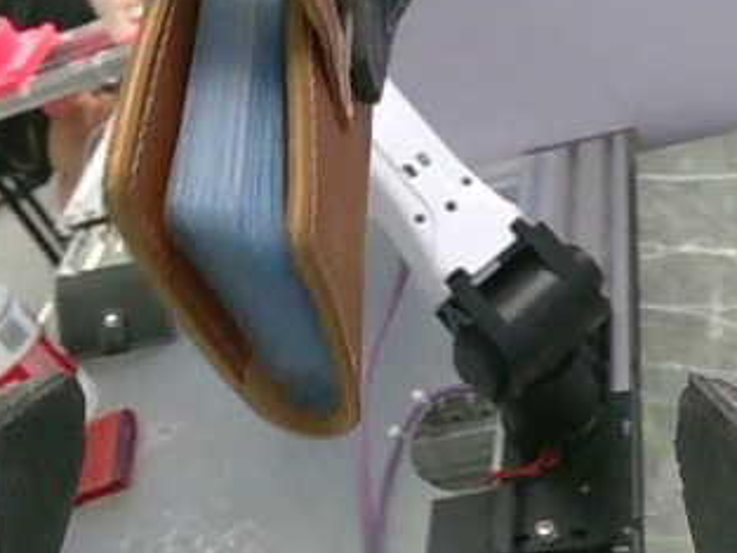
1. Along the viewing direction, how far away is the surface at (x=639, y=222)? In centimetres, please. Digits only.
76.2
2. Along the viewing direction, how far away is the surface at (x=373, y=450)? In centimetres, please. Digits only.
69.9
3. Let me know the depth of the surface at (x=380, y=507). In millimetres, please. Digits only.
664
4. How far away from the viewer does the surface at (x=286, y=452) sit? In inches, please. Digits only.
29.0
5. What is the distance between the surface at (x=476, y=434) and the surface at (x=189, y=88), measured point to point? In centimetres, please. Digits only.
54.6
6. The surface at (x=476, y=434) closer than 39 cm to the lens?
no
